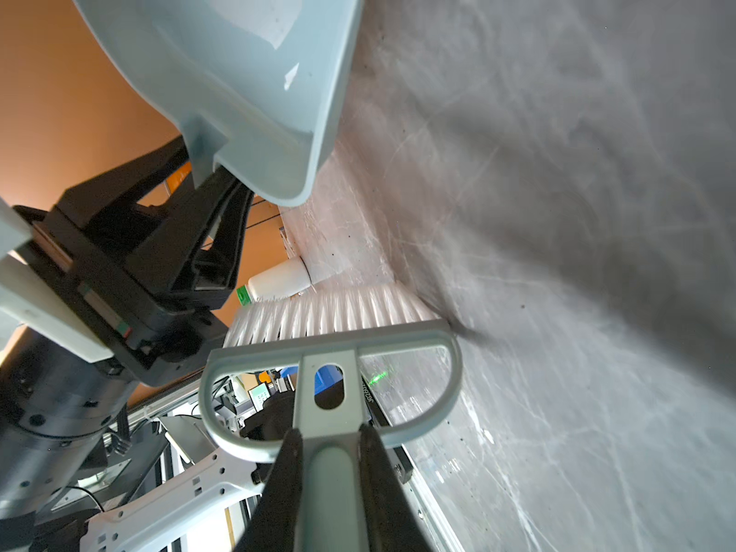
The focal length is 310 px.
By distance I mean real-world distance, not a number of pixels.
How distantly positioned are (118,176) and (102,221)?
0.02 meters

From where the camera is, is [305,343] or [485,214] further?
[305,343]

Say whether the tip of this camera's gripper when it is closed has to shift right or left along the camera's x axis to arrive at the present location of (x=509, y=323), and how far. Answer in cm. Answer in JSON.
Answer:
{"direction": "right", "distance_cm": 5.8}

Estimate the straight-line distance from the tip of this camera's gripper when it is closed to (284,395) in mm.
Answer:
321

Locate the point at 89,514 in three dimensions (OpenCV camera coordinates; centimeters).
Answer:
(-31.9, 25.6, 32.4)

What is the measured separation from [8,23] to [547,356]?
0.48 meters

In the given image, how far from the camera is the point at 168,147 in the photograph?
132 mm

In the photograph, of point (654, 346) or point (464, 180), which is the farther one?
point (464, 180)

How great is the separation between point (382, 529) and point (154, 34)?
0.19 m

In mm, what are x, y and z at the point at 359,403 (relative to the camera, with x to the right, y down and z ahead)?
(-3, 38, 100)

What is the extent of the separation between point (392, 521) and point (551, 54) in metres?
0.09

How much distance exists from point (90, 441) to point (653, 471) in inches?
8.82

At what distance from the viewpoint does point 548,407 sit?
0.363 feet

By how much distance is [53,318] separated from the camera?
0.10 m

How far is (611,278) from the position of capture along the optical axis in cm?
7.4

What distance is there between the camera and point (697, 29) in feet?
0.16

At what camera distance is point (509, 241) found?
9.4 cm

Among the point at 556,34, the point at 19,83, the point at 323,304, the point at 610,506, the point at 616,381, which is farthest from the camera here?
the point at 19,83

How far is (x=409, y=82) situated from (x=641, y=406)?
0.10 metres

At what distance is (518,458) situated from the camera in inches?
5.49

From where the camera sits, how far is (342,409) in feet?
0.32

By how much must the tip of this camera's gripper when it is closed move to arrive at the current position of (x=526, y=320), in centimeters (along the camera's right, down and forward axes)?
(6.0, -3.5, 0.8)

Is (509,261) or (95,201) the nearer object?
(509,261)

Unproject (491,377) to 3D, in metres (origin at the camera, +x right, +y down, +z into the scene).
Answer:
(0.048, 0.038, 0.133)

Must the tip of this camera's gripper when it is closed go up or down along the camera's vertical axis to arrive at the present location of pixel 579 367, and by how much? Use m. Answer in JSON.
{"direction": "up", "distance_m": 0.025}

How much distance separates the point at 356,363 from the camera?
0.388ft

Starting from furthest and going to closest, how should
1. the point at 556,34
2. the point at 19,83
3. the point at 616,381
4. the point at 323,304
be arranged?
the point at 19,83, the point at 323,304, the point at 616,381, the point at 556,34
